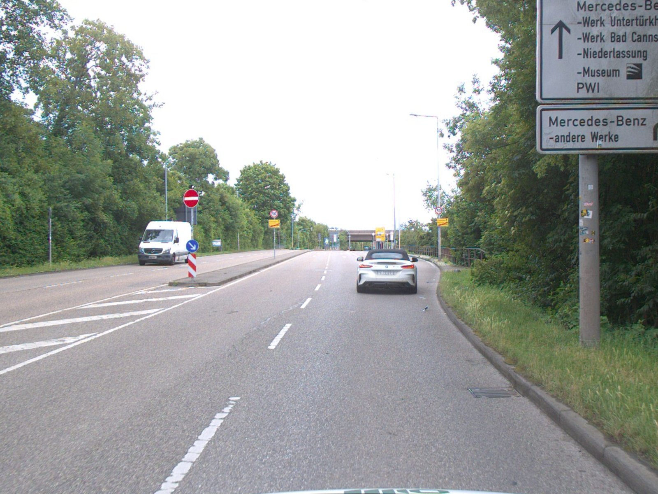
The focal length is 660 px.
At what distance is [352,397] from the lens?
6.58 metres

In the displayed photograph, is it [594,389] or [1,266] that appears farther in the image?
[1,266]

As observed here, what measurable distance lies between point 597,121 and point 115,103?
38.7 m

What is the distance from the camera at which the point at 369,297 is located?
55.6 feet

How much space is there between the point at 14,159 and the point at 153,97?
2198cm

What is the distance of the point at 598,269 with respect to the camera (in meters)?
11.7

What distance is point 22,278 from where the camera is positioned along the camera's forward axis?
2163 centimetres

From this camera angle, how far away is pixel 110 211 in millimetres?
40995

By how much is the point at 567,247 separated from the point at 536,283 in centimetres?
215

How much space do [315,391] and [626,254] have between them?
861 centimetres

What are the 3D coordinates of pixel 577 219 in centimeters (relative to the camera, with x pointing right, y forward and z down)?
(494, 1298, -52)

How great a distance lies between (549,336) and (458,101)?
23823mm

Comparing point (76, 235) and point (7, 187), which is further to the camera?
point (76, 235)

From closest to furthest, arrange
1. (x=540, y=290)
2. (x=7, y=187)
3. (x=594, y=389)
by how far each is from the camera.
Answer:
(x=594, y=389) < (x=540, y=290) < (x=7, y=187)

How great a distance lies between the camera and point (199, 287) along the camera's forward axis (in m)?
19.3

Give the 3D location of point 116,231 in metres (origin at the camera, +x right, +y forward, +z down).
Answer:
(-13.26, 42.16, -0.94)

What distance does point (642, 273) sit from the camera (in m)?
10.0

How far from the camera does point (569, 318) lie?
10.8 meters

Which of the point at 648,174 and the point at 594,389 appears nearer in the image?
the point at 594,389

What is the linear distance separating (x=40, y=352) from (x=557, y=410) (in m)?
6.48

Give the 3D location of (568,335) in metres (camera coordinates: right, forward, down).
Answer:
(3.36, 9.13, 1.18)

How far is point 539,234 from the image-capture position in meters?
14.3

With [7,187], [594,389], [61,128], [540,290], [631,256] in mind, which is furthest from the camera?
[61,128]
